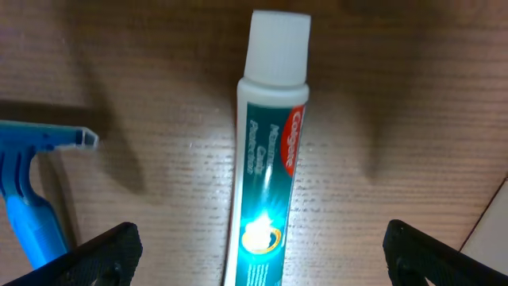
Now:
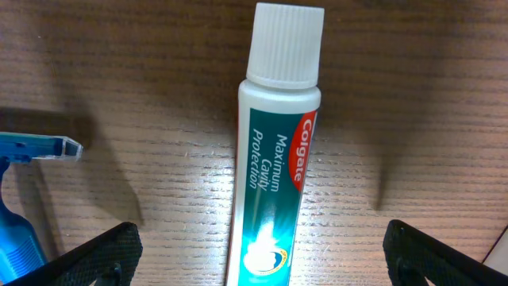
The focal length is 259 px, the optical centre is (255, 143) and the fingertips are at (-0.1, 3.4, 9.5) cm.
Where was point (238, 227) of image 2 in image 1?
[237, 210]
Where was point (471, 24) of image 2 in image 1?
[443, 29]
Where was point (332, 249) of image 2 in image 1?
[324, 233]
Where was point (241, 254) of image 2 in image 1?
[240, 235]
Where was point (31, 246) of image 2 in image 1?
[53, 227]
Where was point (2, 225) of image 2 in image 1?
[31, 205]
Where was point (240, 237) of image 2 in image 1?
[239, 220]
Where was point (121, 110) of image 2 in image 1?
[134, 105]
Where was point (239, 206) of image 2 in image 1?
[237, 191]
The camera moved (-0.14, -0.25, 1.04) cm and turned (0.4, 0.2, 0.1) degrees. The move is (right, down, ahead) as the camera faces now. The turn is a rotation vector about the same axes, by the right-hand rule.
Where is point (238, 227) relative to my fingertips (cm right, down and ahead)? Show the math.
In image 1: (237, 210)
Lens distortion: small
With the camera's turn undone = (237, 210) rotated by (-0.4, -0.2, -0.1) degrees = (236, 212)
Parallax in y = 212 - 227 = -15 px
Pixels from centre = 212 - 143 = 69 px
Depth = (focal length * move down - pixels from centre * move ahead) / parallax = (259 * (-0.25) - 69 * 1.04) / (-15) = (-64.75 - 71.76) / (-15) = -136.51 / (-15) = 9.1 cm
Right of the camera = (x - centre x) * depth / focal length = (238 - 255) * 9.1 / 259 = -0.6 cm
Down from the camera = (y - centre y) * depth / focal length = (227 - 143) * 9.1 / 259 = 3.0 cm
Offset = (right, down, depth) - fingertips = (-0.6, 3.0, 9.1) - (-0.1, 3.4, 9.5) = (-0.5, -0.4, -0.4) cm
Would closing now pinch that exact spot? yes
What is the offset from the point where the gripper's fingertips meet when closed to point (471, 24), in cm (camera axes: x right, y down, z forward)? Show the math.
In image 1: (443, 29)
Lens distortion: small
With the camera's turn undone = (443, 29) rotated by (-0.4, -0.2, -0.1) degrees = (441, 31)
Parallax in x = 441 - 471 = -30 px
Pixels from centre = 441 - 255 = 186 px
Depth = (focal length * move right - pixels from centre * move ahead) / parallax = (259 * (-0.14) - 186 * 1.04) / (-30) = (-36.26 - 193.44) / (-30) = -229.7 / (-30) = 7.7 cm
Right of the camera: about 6.6 cm
Down from the camera: about -3.6 cm
Offset = (right, down, depth) - fingertips = (6.6, -3.6, 7.7) - (-0.1, 3.4, 9.5) = (6.7, -7.0, -1.8) cm
Would closing now pinch that exact spot? no
